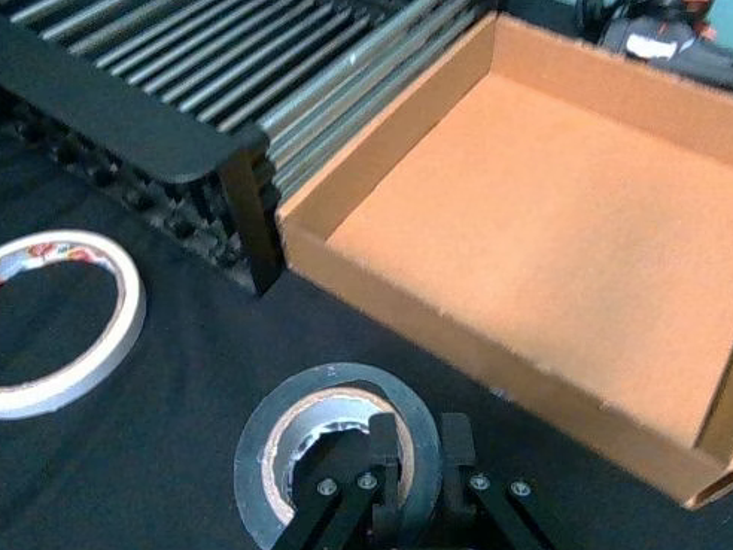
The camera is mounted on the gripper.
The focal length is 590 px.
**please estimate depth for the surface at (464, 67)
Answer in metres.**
0.341 metres

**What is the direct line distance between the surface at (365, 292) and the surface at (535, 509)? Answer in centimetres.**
13.0 centimetres

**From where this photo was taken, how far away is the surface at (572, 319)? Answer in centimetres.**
26.5 centimetres

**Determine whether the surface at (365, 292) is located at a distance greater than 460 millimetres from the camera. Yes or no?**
No

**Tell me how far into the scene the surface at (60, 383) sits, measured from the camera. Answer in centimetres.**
24.5 centimetres

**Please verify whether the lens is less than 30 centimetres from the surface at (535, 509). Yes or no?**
Yes

